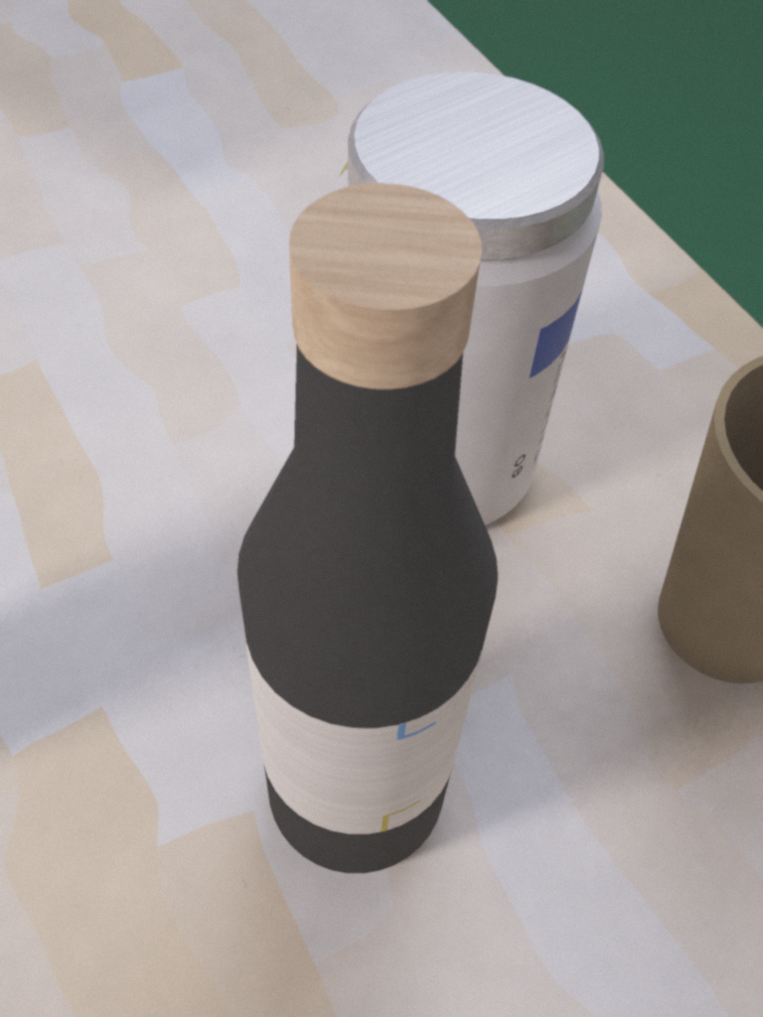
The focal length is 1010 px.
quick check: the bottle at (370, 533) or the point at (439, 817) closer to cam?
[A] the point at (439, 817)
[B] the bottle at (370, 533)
B

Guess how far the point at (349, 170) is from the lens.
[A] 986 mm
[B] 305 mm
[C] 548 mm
B

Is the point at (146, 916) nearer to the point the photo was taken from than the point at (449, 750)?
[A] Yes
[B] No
B

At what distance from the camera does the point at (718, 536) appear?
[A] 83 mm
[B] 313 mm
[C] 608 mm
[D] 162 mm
B

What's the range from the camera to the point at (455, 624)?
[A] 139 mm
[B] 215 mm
B

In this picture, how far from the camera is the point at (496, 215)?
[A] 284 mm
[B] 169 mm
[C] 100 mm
A

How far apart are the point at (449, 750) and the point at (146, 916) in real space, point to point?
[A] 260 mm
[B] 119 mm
B

